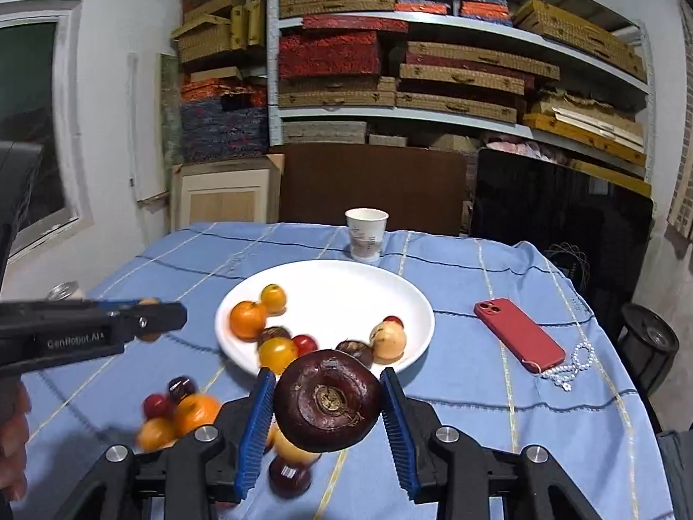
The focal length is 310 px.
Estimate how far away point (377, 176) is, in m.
1.259
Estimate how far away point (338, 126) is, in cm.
125.3
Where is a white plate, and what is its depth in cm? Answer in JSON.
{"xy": [336, 300], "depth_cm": 43.3}
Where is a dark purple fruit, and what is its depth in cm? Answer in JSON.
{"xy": [327, 400], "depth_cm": 10.7}
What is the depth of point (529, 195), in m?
1.023
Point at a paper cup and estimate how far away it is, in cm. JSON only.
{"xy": [366, 222], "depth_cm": 51.0}
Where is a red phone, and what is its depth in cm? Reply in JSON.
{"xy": [521, 334], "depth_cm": 35.2}
